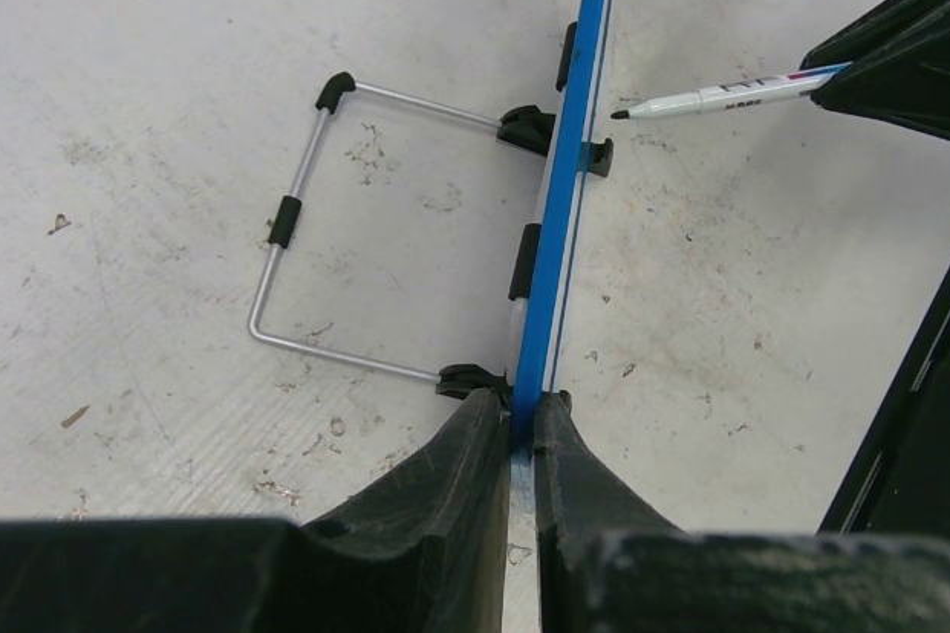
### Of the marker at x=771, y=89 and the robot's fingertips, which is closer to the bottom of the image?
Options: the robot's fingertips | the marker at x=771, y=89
the robot's fingertips

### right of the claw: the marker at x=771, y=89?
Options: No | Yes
Yes

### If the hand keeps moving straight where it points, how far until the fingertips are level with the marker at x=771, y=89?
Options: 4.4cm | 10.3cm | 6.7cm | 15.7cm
15.7cm

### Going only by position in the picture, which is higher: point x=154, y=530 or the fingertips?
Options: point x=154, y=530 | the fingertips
the fingertips

